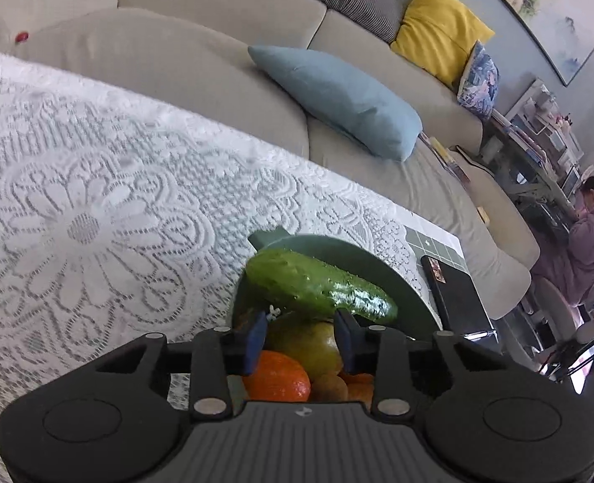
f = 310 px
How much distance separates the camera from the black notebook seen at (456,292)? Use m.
Close to 0.47 m.
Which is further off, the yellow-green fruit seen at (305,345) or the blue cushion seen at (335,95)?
The blue cushion sits farther back.
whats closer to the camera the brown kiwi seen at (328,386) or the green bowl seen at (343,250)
The brown kiwi is closest.
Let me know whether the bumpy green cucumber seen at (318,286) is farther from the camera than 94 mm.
yes
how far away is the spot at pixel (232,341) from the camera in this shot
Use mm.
101 mm or so.
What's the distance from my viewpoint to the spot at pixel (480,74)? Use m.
1.10 m or so.
